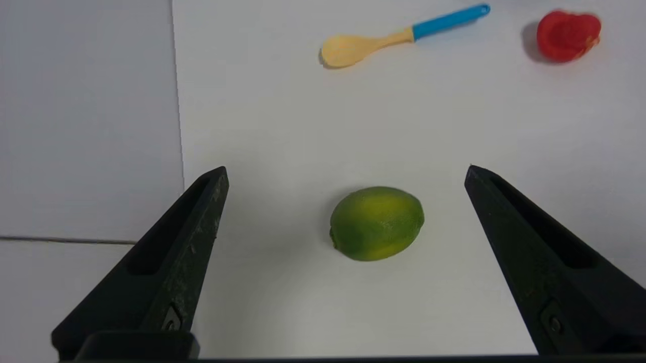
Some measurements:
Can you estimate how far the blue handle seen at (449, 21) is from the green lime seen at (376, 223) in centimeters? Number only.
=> 22.7
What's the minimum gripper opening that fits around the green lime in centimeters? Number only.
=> 8.5
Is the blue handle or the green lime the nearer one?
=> green lime
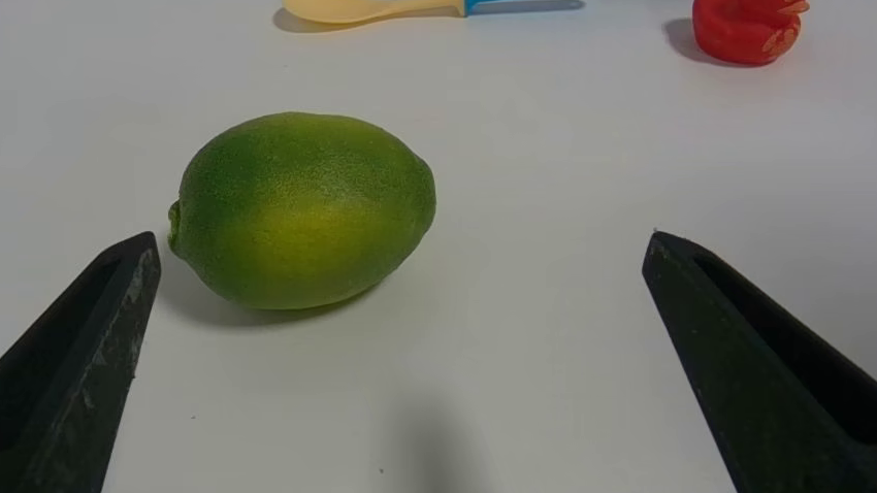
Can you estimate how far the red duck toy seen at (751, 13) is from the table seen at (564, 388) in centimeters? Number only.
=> 22.0
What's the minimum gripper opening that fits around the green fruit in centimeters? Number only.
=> 8.4
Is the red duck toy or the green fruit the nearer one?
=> green fruit
